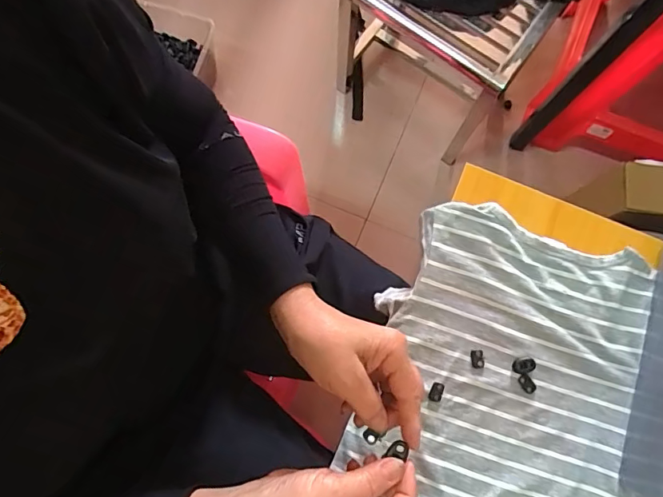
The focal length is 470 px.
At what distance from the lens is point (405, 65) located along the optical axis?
41.63 inches

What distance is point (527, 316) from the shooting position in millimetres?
470

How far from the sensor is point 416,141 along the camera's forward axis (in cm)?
108.5

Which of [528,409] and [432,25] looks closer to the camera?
[528,409]

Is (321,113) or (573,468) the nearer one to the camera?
(573,468)

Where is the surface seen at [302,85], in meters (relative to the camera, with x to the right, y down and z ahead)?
(-0.067, -0.381, 1.112)

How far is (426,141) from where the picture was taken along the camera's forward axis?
42.33 inches

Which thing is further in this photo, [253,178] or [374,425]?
[253,178]

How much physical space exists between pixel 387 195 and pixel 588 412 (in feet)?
2.230

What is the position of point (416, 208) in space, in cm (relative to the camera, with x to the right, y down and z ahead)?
(18.7, -8.8, 104.5)

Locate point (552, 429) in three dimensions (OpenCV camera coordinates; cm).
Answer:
(21.2, 17.4, 45.1)

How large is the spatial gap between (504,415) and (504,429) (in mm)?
12

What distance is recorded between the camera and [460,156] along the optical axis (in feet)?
3.380

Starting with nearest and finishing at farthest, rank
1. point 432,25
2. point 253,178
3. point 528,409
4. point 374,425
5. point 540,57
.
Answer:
1. point 374,425
2. point 253,178
3. point 528,409
4. point 432,25
5. point 540,57

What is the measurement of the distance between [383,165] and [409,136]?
8.9cm

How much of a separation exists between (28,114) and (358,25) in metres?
0.955

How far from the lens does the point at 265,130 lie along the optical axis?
50.7 centimetres

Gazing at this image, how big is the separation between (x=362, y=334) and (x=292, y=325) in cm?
5.3

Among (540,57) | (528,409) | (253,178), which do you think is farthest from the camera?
(540,57)

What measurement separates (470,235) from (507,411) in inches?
6.90

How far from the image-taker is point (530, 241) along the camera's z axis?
48.7 centimetres

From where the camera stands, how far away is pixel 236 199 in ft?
1.282

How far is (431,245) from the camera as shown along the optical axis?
0.483 metres
